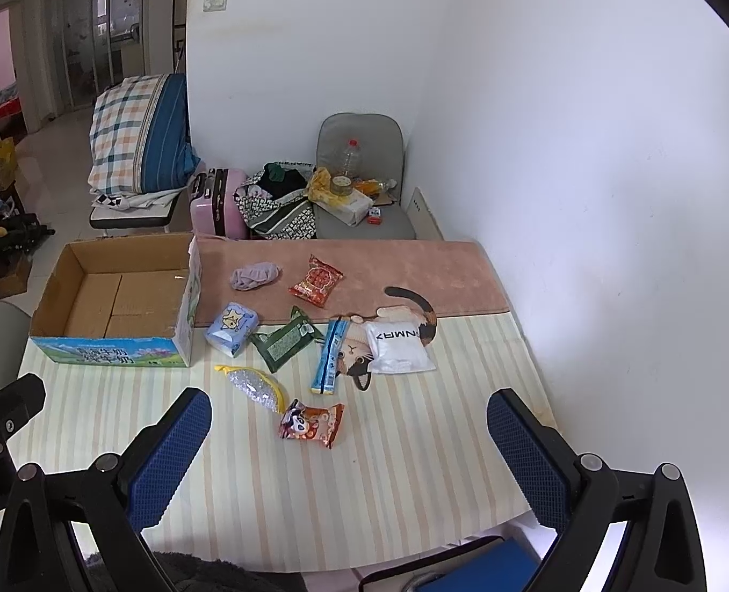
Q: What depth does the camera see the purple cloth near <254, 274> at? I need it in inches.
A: 26.1 in
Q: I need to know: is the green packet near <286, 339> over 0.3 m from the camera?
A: yes
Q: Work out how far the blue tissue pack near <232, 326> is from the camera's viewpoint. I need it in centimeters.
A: 58.8 cm
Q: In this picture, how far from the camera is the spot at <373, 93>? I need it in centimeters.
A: 121.2 cm
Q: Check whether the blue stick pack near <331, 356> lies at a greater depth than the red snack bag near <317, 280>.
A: no
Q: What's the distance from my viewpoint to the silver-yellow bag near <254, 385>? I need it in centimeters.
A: 52.7 cm
